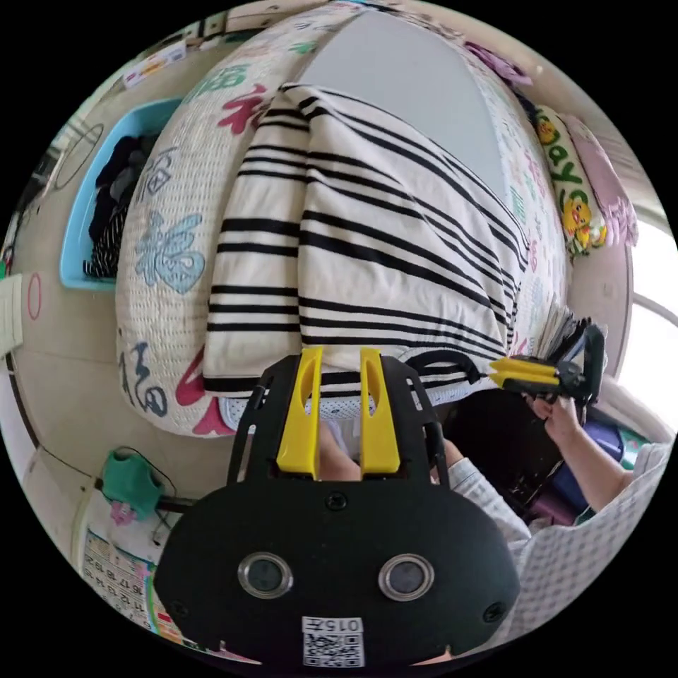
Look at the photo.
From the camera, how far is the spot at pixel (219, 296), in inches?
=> 6.3 in.
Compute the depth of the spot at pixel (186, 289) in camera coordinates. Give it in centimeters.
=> 15.4 cm.
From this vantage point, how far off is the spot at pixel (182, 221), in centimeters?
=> 13.2 cm.
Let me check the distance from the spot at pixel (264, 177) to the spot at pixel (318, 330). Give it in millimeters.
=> 167 mm.
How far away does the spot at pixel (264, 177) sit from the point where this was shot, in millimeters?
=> 144 mm.
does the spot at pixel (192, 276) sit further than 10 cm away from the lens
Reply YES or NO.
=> YES.
